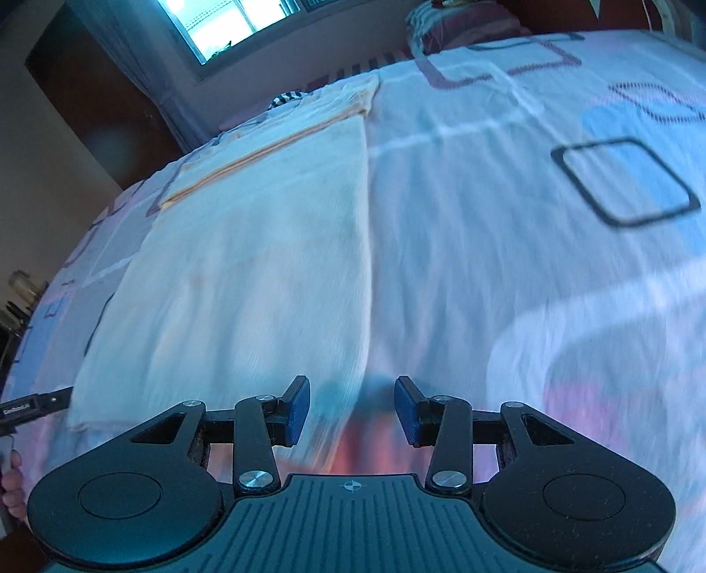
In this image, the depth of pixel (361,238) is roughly 23.7 centimeters.
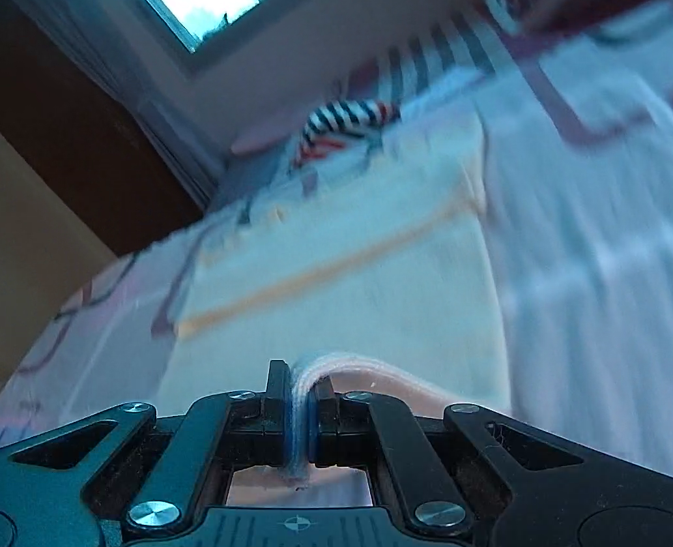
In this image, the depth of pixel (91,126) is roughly 234.1 centimeters.
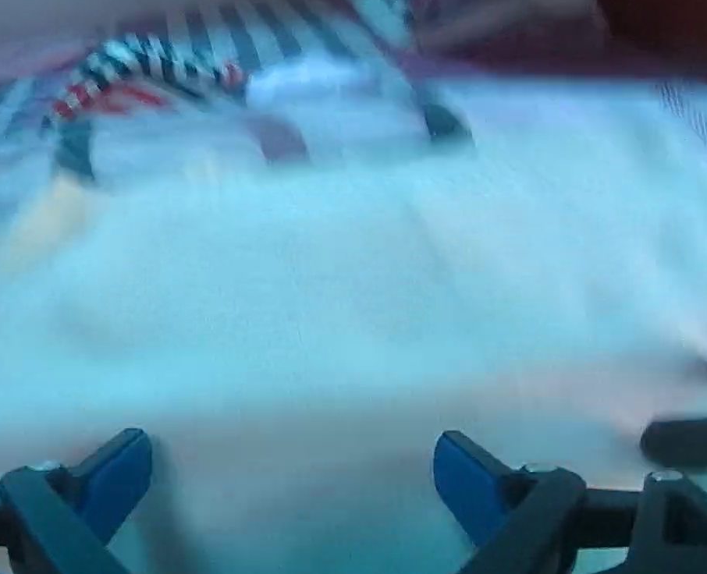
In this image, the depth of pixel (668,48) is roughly 123.1 centimeters.
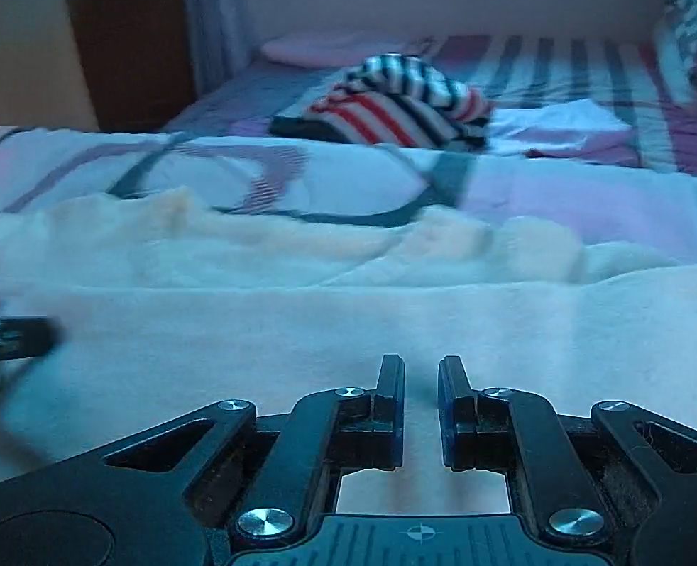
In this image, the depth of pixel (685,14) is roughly 104.9 centimeters.
